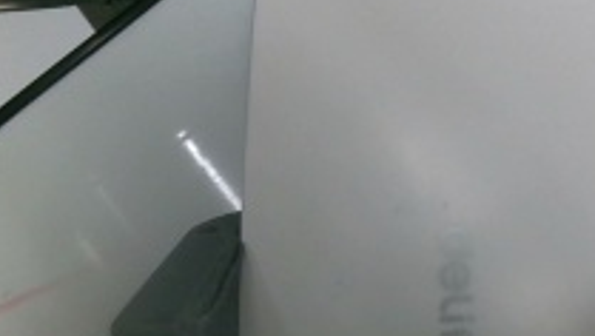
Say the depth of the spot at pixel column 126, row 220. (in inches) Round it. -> 5in from the camera.
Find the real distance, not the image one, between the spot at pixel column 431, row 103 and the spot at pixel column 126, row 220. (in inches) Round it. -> 3in
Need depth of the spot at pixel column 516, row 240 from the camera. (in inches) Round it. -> I'd say 3in.
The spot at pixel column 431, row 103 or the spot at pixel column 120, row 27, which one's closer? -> The spot at pixel column 431, row 103.
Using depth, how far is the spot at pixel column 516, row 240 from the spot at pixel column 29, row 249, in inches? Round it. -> I get 4in.
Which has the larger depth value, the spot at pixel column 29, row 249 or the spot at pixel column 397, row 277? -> Looks like the spot at pixel column 29, row 249.
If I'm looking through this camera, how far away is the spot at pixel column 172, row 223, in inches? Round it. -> It's roughly 5in from the lens.
